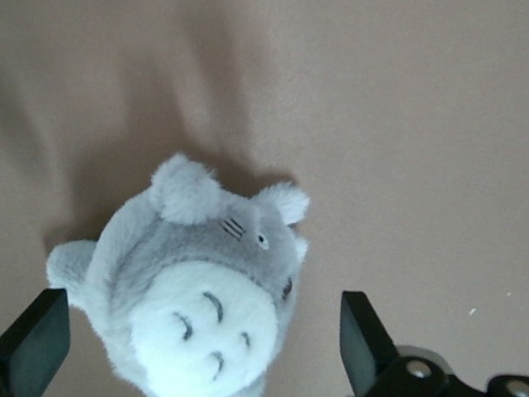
Does the plush toy located at column 186, row 283 surpass 30 cm in width? Answer yes or no.
no

